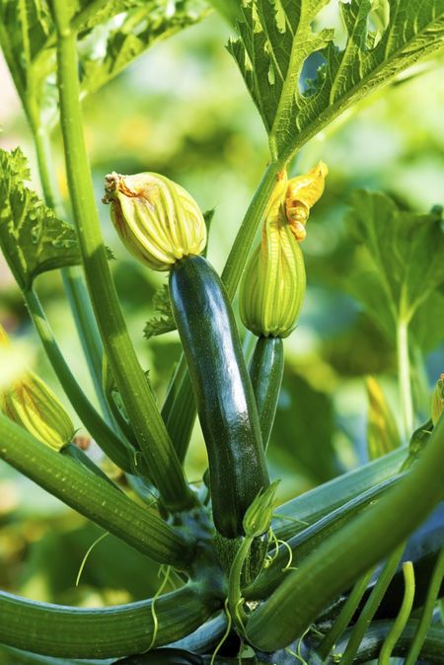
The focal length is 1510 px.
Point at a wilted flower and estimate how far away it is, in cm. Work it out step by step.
Location: (155, 218)
Opposite edges: (107, 176), (198, 254)
Span in pixels = √((198 - 107)² + (254 - 176)²) = 120 px
Actual span ≈ 7.7 cm
Depth = focal length × actual span / span in pixels = 1510 × 7.7 / 120 = 96.9 cm
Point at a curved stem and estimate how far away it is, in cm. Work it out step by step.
Location: (76, 392)
Opposite edges: (25, 293), (127, 471)
Span in pixels = √((127 - 25)² + (471 - 293)²) = 205 px
Actual span ≈ 14.2 cm
Depth = focal length × actual span / span in pixels = 1510 × 14.2 / 205 = 104.6 cm
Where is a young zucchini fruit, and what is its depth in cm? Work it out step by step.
Location: (200, 335)
Opposite edges: (147, 176), (242, 534)
Span in pixels = √((242 - 147)² + (534 - 176)²) = 370 px
Actual span ≈ 23.4 cm
Depth = focal length × actual span / span in pixels = 1510 × 23.4 / 370 = 95.5 cm
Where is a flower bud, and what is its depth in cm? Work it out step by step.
Location: (273, 274)
Opposite edges: (267, 335), (285, 174)
Span in pixels = √((285 - 267)² + (335 - 174)²) = 162 px
Actual span ≈ 10.9 cm
Depth = focal length × actual span / span in pixels = 1510 × 10.9 / 162 = 101.6 cm
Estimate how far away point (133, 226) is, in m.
0.960
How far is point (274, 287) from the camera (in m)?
1.010
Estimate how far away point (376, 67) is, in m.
0.988
